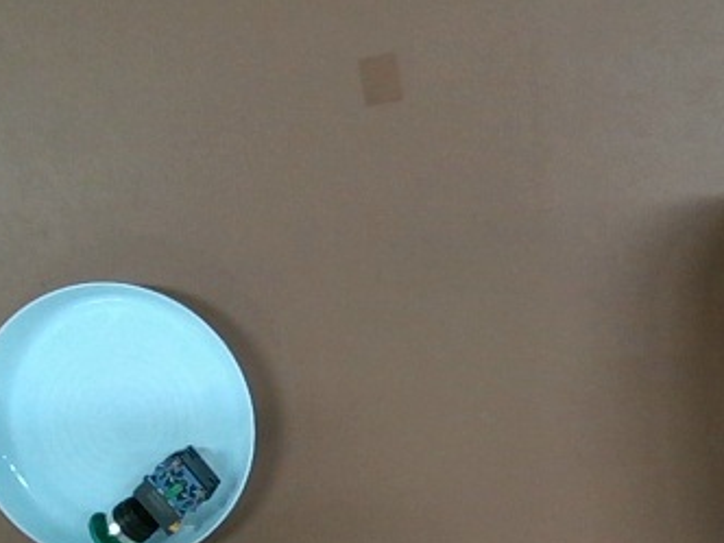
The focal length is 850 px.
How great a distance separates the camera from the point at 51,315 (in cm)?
56.2

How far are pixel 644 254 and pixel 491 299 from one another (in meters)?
0.100

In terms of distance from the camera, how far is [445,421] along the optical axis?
0.540m

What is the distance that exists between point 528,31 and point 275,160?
6.92 inches

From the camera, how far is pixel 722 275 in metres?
0.518

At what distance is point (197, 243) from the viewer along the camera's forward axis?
555mm

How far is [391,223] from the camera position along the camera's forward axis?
541 mm

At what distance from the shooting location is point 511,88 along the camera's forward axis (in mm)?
530

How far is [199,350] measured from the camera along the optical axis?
553mm

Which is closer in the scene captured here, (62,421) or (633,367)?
(633,367)

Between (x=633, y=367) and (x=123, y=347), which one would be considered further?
(x=123, y=347)

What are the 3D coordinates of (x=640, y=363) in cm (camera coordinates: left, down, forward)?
(-17.8, 5.8, 52.5)

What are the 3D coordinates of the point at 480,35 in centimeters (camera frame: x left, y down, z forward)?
(-7.4, -14.4, 53.1)

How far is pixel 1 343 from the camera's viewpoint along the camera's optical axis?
558 mm

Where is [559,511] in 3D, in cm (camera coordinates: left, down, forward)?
(-12.9, 15.7, 53.3)

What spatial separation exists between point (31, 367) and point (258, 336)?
152mm

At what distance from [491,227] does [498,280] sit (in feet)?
0.109

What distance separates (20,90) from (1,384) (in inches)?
7.45

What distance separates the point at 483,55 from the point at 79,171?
0.265 metres

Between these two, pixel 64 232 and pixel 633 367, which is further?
pixel 64 232

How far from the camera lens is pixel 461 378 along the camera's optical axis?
1.766ft
